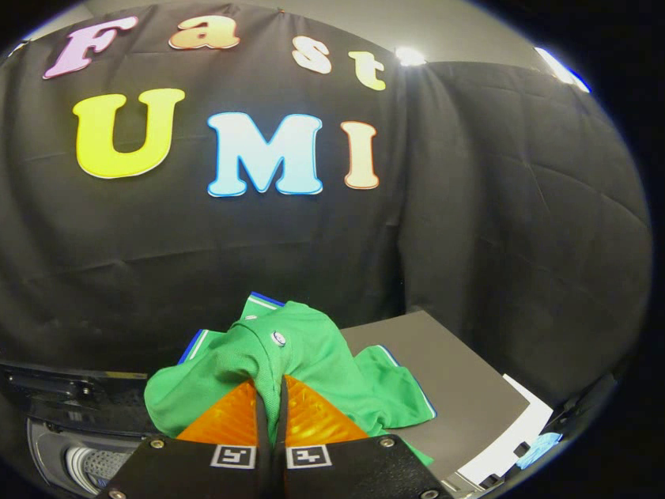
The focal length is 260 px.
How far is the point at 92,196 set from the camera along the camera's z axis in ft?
1.472

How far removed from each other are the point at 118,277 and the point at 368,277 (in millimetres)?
915

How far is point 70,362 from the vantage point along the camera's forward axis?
40.7 centimetres

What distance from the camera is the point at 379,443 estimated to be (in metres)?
0.063

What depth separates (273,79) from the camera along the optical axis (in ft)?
2.108

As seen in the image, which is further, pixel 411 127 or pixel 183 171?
pixel 411 127

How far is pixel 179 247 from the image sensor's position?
2.110 ft

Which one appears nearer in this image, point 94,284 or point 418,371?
point 418,371

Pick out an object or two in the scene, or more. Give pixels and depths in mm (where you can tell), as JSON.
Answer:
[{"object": "flat grey panel", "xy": [437, 377], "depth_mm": 288}, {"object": "washing machine", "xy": [81, 458]}, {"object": "green shirt", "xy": [296, 363]}]

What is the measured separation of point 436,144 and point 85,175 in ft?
3.932

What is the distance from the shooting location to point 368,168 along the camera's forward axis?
0.911m

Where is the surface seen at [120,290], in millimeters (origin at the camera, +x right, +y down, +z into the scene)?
(-595, 125, 547)

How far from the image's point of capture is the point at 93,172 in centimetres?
43.4

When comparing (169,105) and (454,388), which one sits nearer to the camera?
(454,388)

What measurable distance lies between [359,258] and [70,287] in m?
0.999

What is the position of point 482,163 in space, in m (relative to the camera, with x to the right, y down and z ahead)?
(0.594, -0.380, 0.818)

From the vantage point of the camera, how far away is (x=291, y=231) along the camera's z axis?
823mm

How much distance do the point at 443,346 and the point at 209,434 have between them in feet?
1.230
